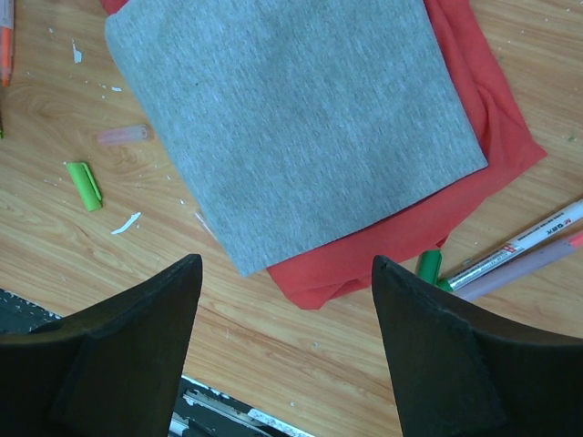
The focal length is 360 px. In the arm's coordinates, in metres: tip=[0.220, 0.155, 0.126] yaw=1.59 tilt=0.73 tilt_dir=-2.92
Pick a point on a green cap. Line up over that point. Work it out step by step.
Green cap: at (79, 172)
Where the gripper would land: (301, 227)
Gap right in the picture: about -0.184 m
Gap up in the picture: about 0.034 m
Picture right, in the arm's axes = (cos(yaw), sin(yaw)) = (cos(1.59), sin(1.59)) = (-0.019, 1.000)
Picture up, in the arm's axes = (-sin(yaw), cos(yaw)) = (-1.000, -0.019)
Move = gap right * picture right + gap up * picture up = -0.184 * (-0.019, 1.000) + 0.034 * (-1.000, -0.019) = (-0.031, -0.185) m
Goal = tip + move = (0.220, 0.155) + (-0.031, -0.185) = (0.189, -0.030) m
Length of the move = sqrt((-0.031)^2 + (-0.185)^2) = 0.188 m
Lined up already (within 0.02 m)? 0.188 >= 0.02, so no
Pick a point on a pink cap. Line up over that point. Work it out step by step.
Pink cap: at (132, 134)
Where the gripper would land: (301, 227)
Gap right in the picture: about -0.132 m
Gap up in the picture: about 0.063 m
Picture right, in the arm's axes = (cos(yaw), sin(yaw)) = (cos(1.59), sin(1.59)) = (-0.019, 1.000)
Picture up, in the arm's axes = (-sin(yaw), cos(yaw)) = (-1.000, -0.019)
Move = gap right * picture right + gap up * picture up = -0.132 * (-0.019, 1.000) + 0.063 * (-1.000, -0.019) = (-0.060, -0.133) m
Goal = tip + move = (0.220, 0.155) + (-0.060, -0.133) = (0.160, 0.022) m
Length of the move = sqrt((-0.060)^2 + (-0.133)^2) = 0.146 m
Lined up already (within 0.02 m)? 0.146 >= 0.02, so no
